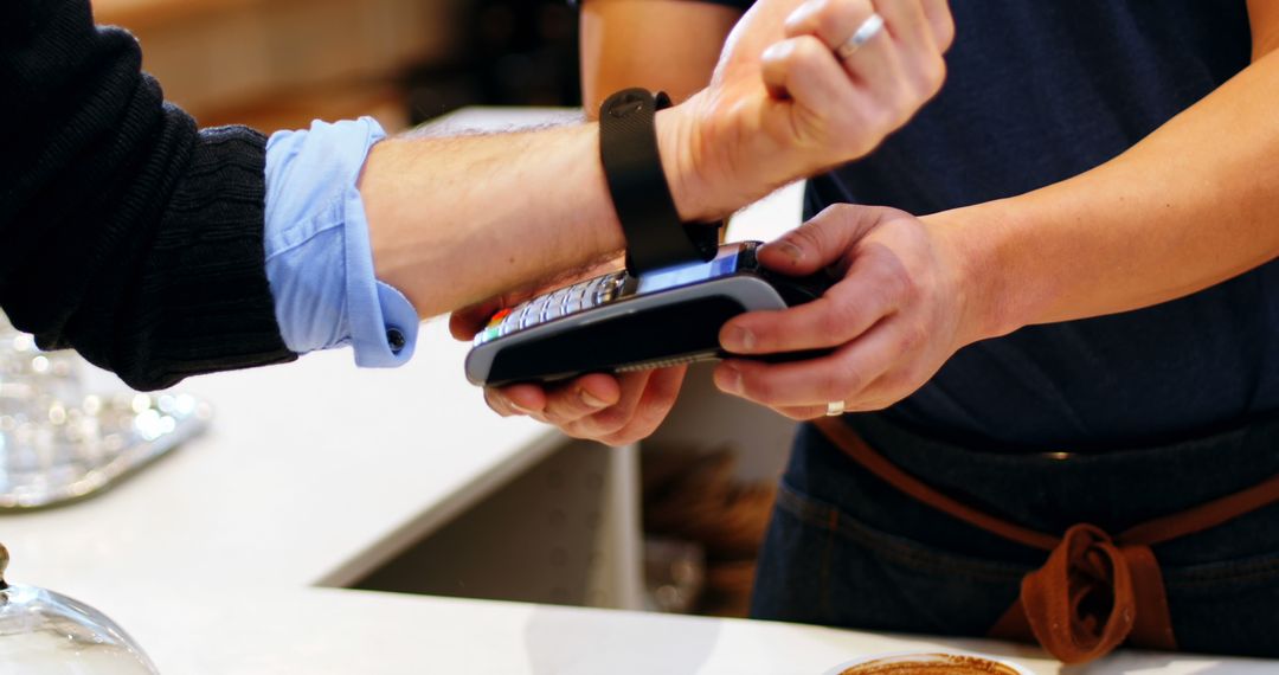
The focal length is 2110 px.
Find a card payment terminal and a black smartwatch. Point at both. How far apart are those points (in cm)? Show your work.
Card payment terminal: at (632, 319), depth ~ 91.7 cm
Black smartwatch: at (646, 187), depth ~ 92.5 cm
Gap across the image ~ 5.8 cm
Depth gap = 92.5 - 91.7 = 0.8 cm
Straight-line distance = sqrt(gap across the image**2 + depth gap**2) = sqrt(5.8**2 + 0.8**2) = 5.9 cm
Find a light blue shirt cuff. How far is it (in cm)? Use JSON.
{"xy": [329, 248], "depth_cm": 95.1}
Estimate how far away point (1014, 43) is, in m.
1.08
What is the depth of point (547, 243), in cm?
96.6
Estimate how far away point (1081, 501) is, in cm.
110.0
